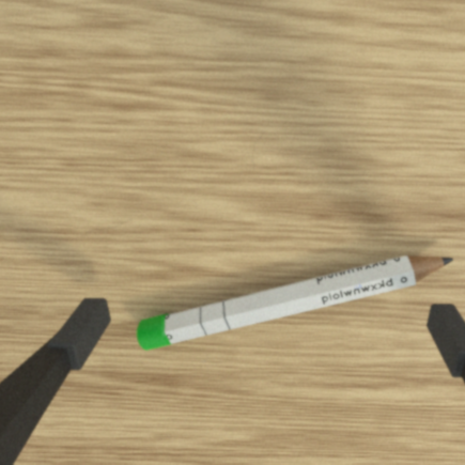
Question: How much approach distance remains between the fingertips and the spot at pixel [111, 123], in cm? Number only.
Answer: 1.0

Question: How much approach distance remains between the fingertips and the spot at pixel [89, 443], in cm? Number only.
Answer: 0.9

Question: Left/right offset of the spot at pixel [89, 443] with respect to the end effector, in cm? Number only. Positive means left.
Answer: 7.8

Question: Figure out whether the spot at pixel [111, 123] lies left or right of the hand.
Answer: left

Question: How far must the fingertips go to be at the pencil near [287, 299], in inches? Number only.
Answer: 0.3

